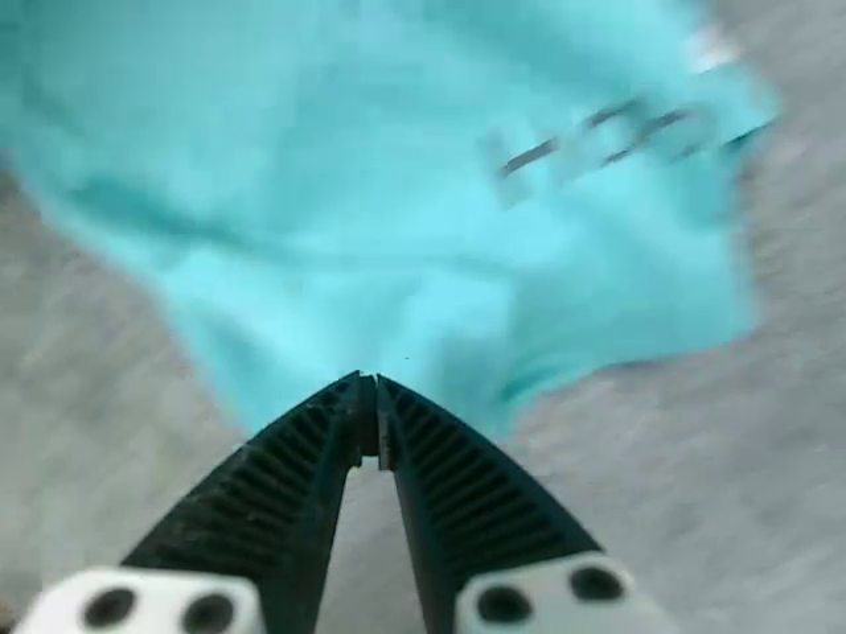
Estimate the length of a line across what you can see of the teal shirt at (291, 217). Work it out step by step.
True span ≈ 19.6 cm
Edges: (45, 217), (731, 217)
Span in the image = 731 - 45 = 686 px
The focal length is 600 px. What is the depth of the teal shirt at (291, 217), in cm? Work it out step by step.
Depth = focal length × true span / span in the image = 600 × 19.6 / 686 = 17.1 cm
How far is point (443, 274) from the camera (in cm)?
18.0
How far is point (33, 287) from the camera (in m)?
0.179
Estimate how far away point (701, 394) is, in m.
0.201
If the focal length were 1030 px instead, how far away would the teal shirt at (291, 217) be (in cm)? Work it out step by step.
Depth = focal length × true span / span in the image = 1030 × 19.6 / 686 = 29.4 cm
